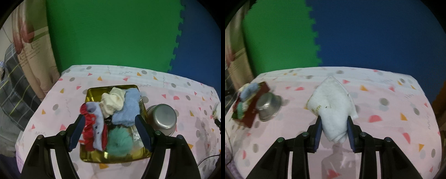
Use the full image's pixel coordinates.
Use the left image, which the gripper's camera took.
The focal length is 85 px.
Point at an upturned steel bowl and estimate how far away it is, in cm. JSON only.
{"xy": [162, 117], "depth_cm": 20.5}
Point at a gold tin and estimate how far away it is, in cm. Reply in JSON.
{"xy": [92, 159], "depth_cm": 17.3}
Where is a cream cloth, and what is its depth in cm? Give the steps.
Location: (112, 101)
Edge pixels: (100, 108), (125, 93)
Apparent span = √((125 − 100)² + (108 − 93)²) = 29 px
True span ≈ 6.8 cm
Depth = focal length × true span ÷ apparent span = 85 × 6.8 ÷ 29 = 19.9 cm
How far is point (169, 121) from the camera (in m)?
0.194
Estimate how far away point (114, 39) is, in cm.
37.0
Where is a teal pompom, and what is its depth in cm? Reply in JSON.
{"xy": [119, 142], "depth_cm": 15.6}
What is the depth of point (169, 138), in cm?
6.2
